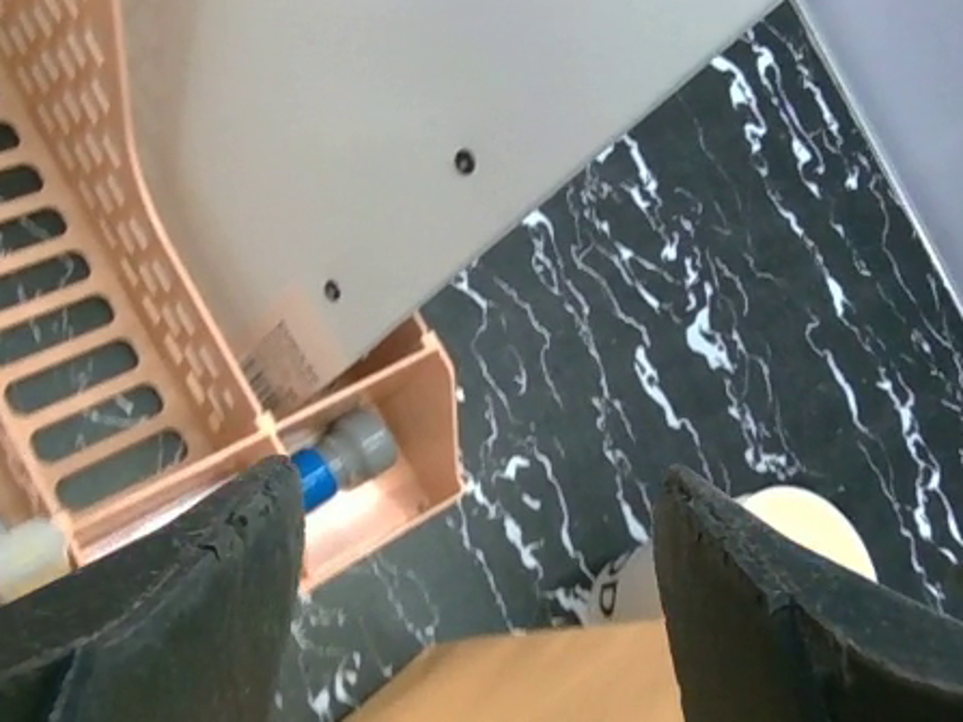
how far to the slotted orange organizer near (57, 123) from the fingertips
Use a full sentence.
The Euclidean distance from the gripper fingertips to the slotted orange organizer near (57, 123) is 35 centimetres.
